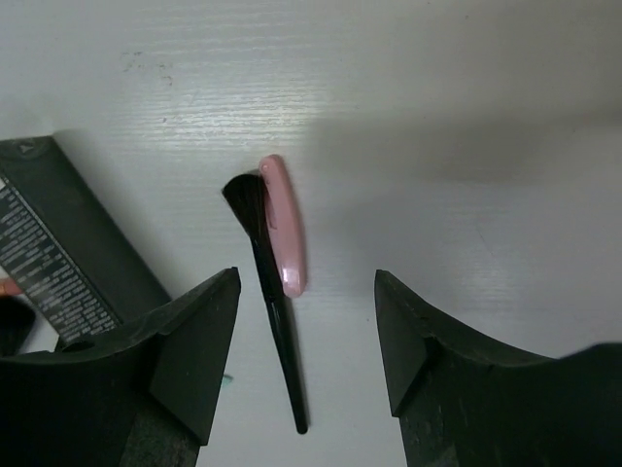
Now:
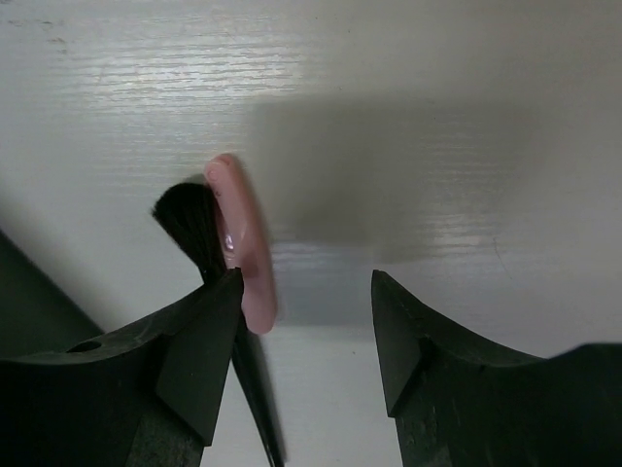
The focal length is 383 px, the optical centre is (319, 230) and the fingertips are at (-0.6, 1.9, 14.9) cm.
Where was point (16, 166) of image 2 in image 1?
[125, 163]
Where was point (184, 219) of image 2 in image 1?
[243, 200]
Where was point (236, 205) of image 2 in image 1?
[280, 192]
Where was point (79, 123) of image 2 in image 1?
[173, 132]
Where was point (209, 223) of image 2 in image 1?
[260, 204]
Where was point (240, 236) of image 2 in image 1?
[282, 216]
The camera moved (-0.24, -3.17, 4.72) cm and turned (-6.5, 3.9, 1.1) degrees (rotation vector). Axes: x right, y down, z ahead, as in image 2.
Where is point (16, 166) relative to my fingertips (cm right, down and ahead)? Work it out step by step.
In image 1: (125, 163)
Lens distortion: small
With the camera's turn undone = (125, 163) rotated by (6.5, -3.9, -1.1) degrees = (83, 118)
Parallax in x = 83 - 16 = 67 px
Pixels from centre = 83 - 319 = -236 px
Depth = (focal length * move right - pixels from centre * move ahead) / parallax = (383 * (-0.24) - (-236) * 4.72) / 67 = (-91.92 - (-1113.92)) / 67 = 1022 / 67 = 15.3 cm
Right of the camera ~ -12.3 cm
Down from the camera ~ -2.6 cm
From the fingertips = (right, down, depth) - fingertips = (-12.3, -2.6, 15.3) - (-0.6, 1.9, 14.9) = (-11.7, -4.5, 0.4) cm
Would the fingertips close on that exact spot? no
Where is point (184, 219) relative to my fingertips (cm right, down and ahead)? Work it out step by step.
In image 1: (243, 200)
Lens distortion: small
With the camera's turn undone = (243, 200) rotated by (6.5, -3.9, -1.1) degrees = (213, 157)
Parallax in y = 157 - 219 = -62 px
Pixels from centre = 157 - 230 = -73 px
Depth = (focal length * move down - pixels from centre * move ahead) / parallax = (383 * (-3.17) - (-73) * 4.72) / (-62) = (-1214.11 - (-344.56)) / (-62) = -869.55 / (-62) = 14.0 cm
Right of the camera = (x - centre x) * depth / focal length = (184 - 319) * 14.0 / 383 = -4.9 cm
Down from the camera = (y - centre y) * depth / focal length = (219 - 230) * 14.0 / 383 = -0.4 cm
From the fingertips = (right, down, depth) - fingertips = (-4.9, -0.4, 14.0) - (-0.6, 1.9, 14.9) = (-4.3, -2.3, -0.9) cm
Would the fingertips close on that exact spot? no
